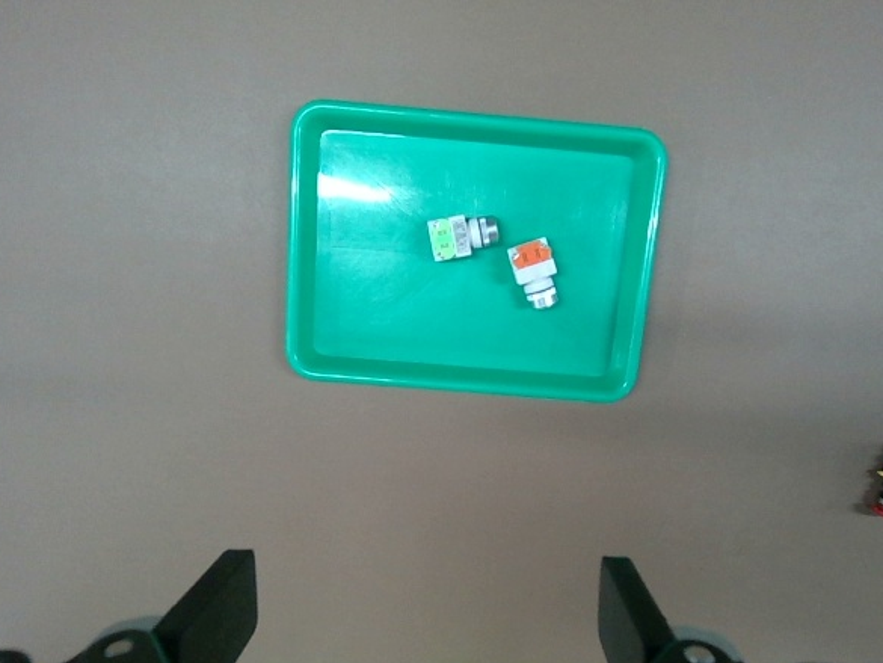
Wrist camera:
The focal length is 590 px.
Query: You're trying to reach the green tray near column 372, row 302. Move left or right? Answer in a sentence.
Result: Aligning the TCP with the green tray near column 372, row 302 requires a shift to the left.
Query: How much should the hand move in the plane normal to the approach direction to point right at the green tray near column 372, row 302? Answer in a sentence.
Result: To line the gripper up with the green tray near column 372, row 302 in its own frame, it should move 8.1 centimeters to the left and 9.0 centimeters up.
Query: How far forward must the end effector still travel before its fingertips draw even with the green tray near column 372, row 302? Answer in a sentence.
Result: The axial distance from the jaws to the green tray near column 372, row 302 is 41.4 centimeters.
